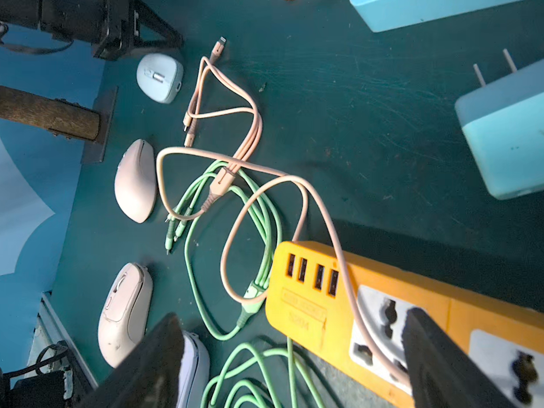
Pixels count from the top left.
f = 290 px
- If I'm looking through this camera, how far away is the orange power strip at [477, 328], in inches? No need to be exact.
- 5 in.
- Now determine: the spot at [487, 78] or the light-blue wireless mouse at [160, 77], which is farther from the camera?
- The light-blue wireless mouse at [160, 77].
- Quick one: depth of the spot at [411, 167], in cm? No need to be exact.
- 17 cm.
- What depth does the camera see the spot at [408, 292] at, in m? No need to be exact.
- 0.14 m.
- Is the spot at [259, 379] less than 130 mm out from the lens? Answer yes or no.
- No.
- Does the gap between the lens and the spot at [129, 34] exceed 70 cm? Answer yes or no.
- No.
